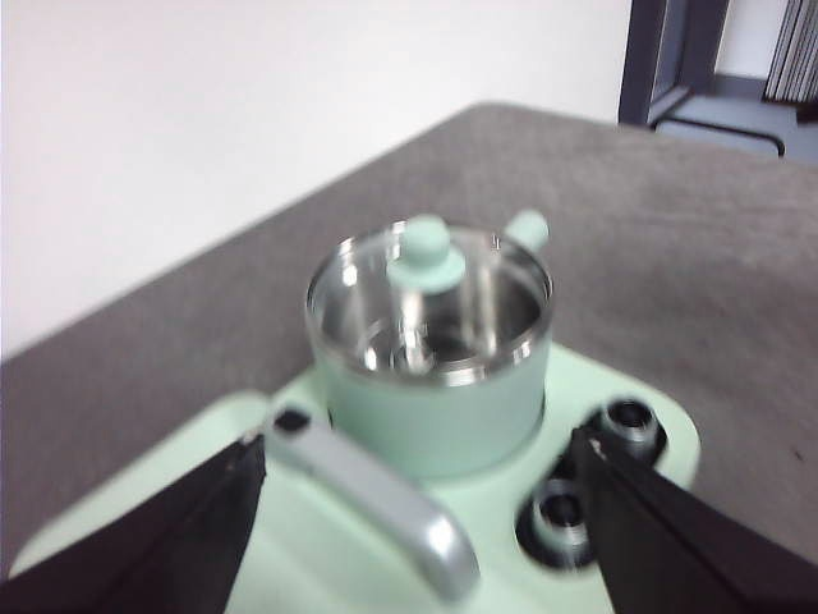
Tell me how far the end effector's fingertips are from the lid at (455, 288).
The gap is 9.5 inches.
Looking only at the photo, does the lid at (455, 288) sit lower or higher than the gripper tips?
The lid at (455, 288) is higher in the photo.
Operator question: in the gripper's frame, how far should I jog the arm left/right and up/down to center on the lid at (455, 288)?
Shift 0.9 inches to the right and 1.7 inches down.
